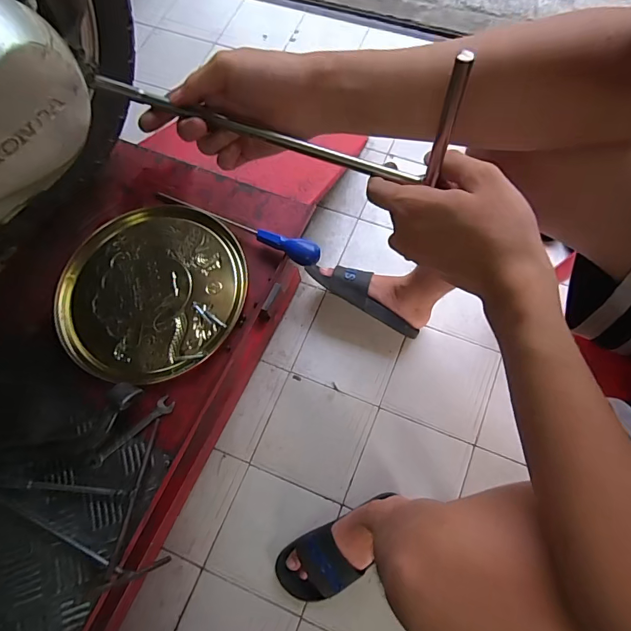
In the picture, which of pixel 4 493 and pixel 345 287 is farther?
pixel 345 287

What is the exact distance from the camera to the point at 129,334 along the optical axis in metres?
0.560

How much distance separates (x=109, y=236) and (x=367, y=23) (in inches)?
41.73

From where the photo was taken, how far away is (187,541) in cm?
75.5

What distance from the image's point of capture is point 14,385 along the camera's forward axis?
558mm

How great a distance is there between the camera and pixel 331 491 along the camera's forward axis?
2.498ft

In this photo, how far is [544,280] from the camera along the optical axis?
24.3cm

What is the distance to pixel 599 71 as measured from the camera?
0.926ft

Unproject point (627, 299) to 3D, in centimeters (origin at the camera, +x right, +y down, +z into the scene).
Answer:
(30.9, -1.6, 39.0)

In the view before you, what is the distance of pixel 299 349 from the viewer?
86.9 centimetres

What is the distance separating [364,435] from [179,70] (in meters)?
1.125

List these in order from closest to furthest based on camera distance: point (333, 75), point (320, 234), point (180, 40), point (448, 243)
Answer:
point (448, 243) → point (333, 75) → point (320, 234) → point (180, 40)

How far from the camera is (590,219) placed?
0.393m

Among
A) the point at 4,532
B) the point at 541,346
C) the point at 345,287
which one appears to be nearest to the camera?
the point at 541,346

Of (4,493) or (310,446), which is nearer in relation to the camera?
(4,493)

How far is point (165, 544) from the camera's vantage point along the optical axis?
0.757m

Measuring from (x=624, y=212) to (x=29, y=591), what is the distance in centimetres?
74.6

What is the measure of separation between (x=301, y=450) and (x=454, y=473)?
0.298 m

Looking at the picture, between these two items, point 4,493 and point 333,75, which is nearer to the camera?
point 333,75

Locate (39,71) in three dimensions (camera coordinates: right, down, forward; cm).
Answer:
(-22.1, -19.4, 34.6)

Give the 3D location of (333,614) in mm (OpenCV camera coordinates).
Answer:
(32, 531, 693)

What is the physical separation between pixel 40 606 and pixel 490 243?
0.597m

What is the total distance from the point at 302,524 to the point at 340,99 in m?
0.711
